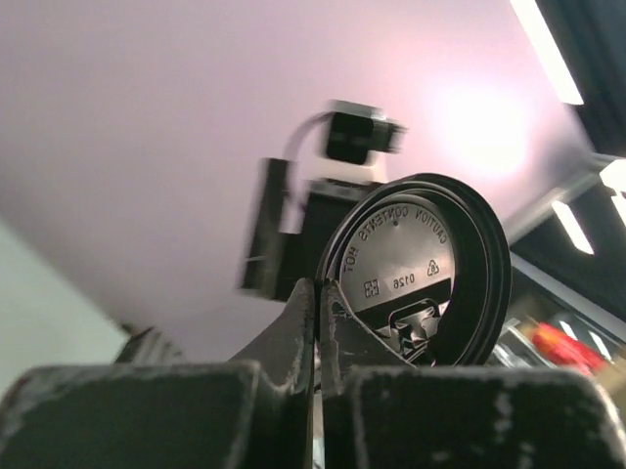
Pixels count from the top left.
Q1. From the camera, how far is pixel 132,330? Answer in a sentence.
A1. Relative to the camera, pixel 132,330 sits at a depth of 860 mm.

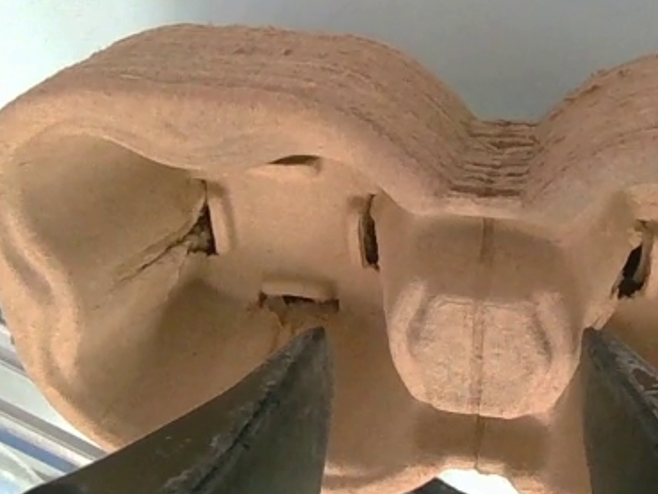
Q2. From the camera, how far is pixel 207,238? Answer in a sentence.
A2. Relative to the camera, pixel 207,238 sits at a depth of 185 mm.

